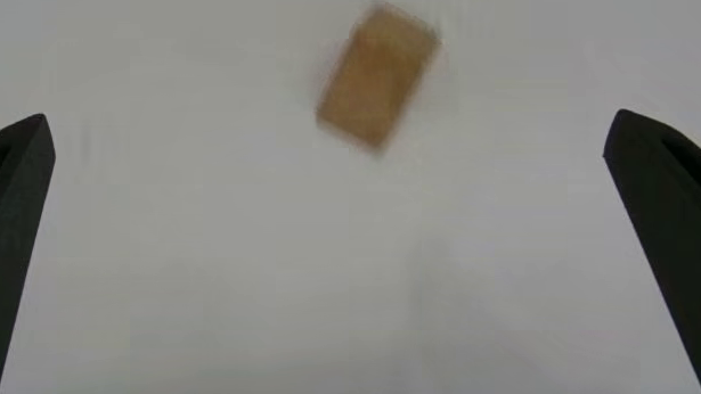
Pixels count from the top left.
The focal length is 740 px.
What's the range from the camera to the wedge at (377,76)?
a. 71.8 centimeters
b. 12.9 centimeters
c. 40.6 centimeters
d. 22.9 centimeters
d. 22.9 centimeters
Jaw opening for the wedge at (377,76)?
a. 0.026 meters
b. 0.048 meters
a. 0.026 meters
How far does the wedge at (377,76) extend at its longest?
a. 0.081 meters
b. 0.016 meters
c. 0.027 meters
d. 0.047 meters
d. 0.047 meters
